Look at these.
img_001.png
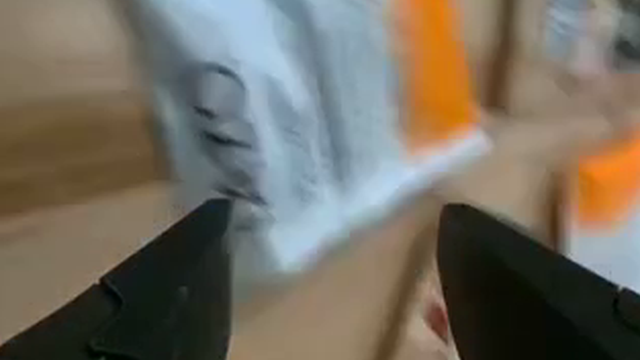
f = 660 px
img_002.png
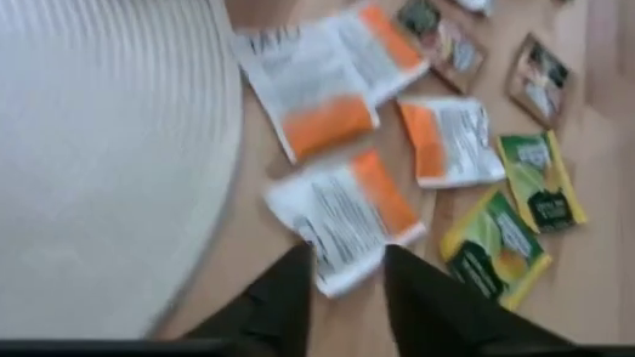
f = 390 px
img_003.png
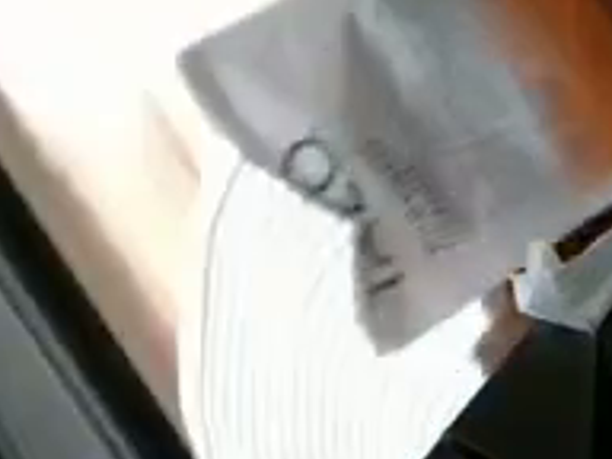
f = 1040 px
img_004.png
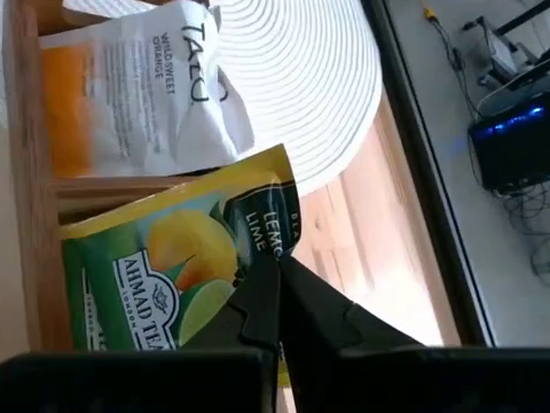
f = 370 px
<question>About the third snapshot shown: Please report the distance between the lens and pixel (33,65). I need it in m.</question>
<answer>0.354 m</answer>
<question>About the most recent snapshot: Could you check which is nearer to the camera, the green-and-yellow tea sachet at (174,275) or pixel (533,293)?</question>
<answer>the green-and-yellow tea sachet at (174,275)</answer>
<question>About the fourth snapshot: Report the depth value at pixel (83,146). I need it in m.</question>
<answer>0.137 m</answer>
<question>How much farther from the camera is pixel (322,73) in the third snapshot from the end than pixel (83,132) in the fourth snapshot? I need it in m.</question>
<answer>0.105 m</answer>
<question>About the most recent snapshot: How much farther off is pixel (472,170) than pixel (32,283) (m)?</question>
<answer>2.316 m</answer>
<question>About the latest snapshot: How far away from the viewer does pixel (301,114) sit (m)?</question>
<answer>0.270 m</answer>
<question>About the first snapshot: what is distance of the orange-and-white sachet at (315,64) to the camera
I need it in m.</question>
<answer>0.136 m</answer>
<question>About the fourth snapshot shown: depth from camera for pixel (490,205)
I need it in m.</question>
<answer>2.444 m</answer>
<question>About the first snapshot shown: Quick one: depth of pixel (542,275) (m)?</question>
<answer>0.081 m</answer>
